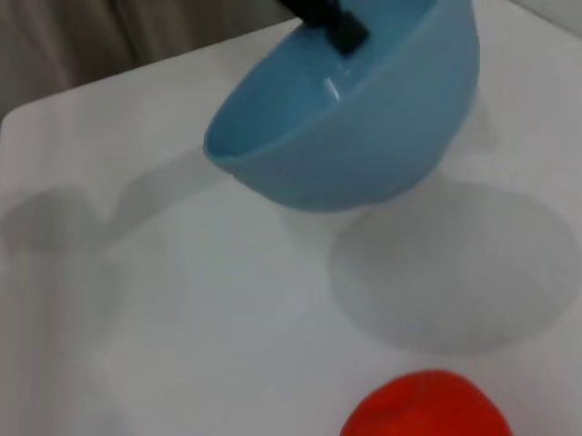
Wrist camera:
Which is at less depth: the point at (466, 163) or the point at (151, 101)? Answer in a sentence.
Of the point at (466, 163) and the point at (151, 101), the one in front from the camera's view is the point at (466, 163).
If you measured straight from the point at (541, 298) to the point at (566, 229) with a ruler, what would you get? Answer in cm. No need to be exact. Answer in a sentence.
The Euclidean distance from the point at (541, 298) to the point at (566, 229) measures 6 centimetres.
The point at (452, 222) is it farther from camera than the point at (541, 298)? True or false?
true
What's the spatial distance between the point at (466, 163) and the point at (151, 101)? Answer in cm. No need to be exact. Answer in a sentence.
A straight line from the point at (466, 163) to the point at (151, 101) would be 34 centimetres long.
From the camera, how far is the point at (181, 347)? Answer in cm. No need to be exact. Tell me briefly.
The depth of the point at (181, 347) is 34 centimetres.
Give me the depth of the point at (134, 322). Answer in cm. No need to be exact. Answer in a sentence.
The z-distance from the camera to the point at (134, 322) is 36 centimetres.
Please tell me the depth of the point at (566, 229) as seen from the camera. Answer in cm. No need to be exact. Tell me briefly.
The point at (566, 229) sits 35 centimetres from the camera.
The point at (452, 222) is how far from the point at (134, 322)? Answer in cm. No need to be exact. Reply in plain English.
Straight-line distance, the point at (134, 322) to the point at (452, 222): 22 centimetres.
